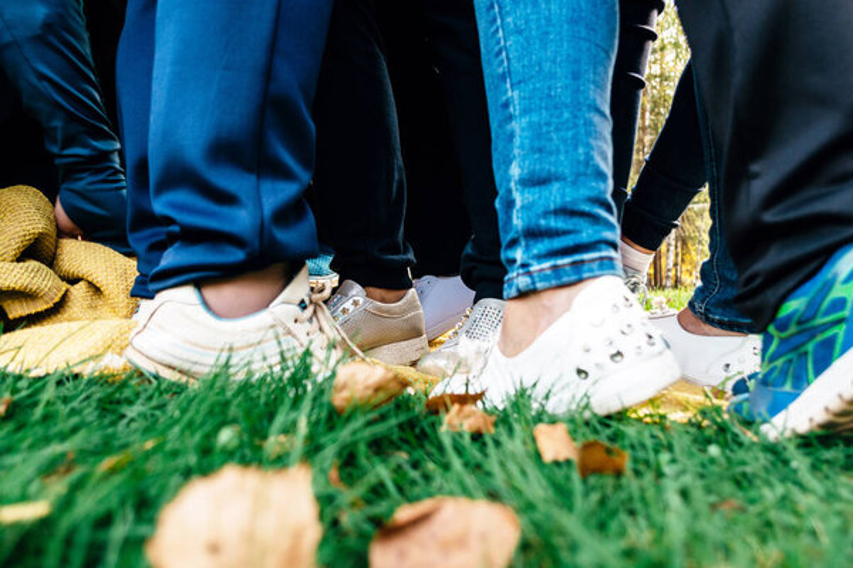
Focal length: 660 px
<question>I'm curious how wide the patterned sneaker near column 583, row 359 is. Use a full sentence.</question>
<answer>The real-world width of the patterned sneaker near column 583, row 359 is close to 4.2 in.</answer>
<question>Please tell me the depth of the patterned sneaker near column 583, row 359 as seen from the camera. Use a full sentence.</question>
<answer>The scene depth at the patterned sneaker near column 583, row 359 is 24.2 in.</answer>
<question>Taking depth into account, what's the distance between the beige sneaker near column 233, row 340 and the patterned sneaker near column 583, row 359? Use a full sentence.</question>
<answer>Measured in 3D, the distance from the beige sneaker near column 233, row 340 to the patterned sneaker near column 583, row 359 is 14.1 in.</answer>
